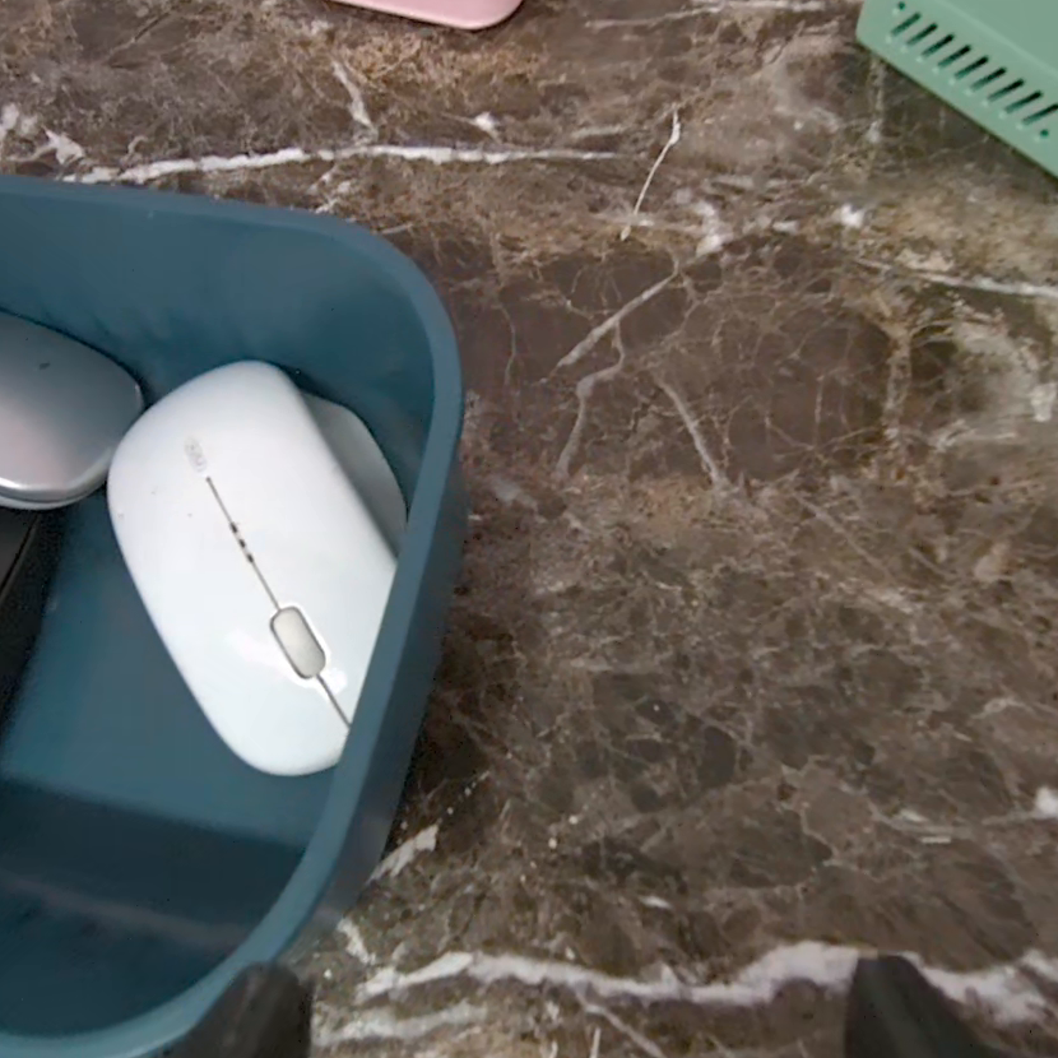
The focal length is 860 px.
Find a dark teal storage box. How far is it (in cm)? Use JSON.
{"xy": [142, 868], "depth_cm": 21.1}
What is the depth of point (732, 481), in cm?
23.6
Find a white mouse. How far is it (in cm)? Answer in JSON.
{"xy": [253, 544], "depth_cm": 20.5}
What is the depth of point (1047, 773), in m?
0.201
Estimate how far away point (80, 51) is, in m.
0.328
